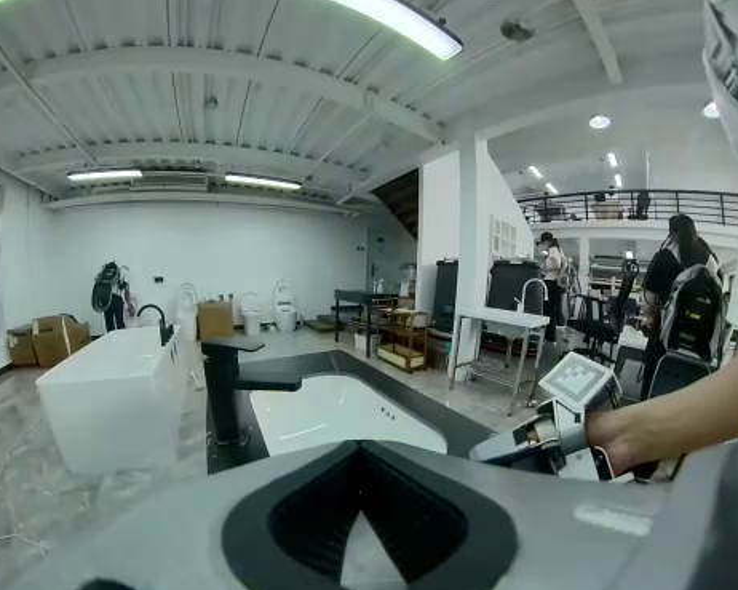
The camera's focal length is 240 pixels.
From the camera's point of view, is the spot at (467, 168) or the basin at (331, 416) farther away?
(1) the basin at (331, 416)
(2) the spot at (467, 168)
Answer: 2
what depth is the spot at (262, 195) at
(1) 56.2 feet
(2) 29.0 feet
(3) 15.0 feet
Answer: 3
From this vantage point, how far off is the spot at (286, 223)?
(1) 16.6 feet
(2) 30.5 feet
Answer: 1
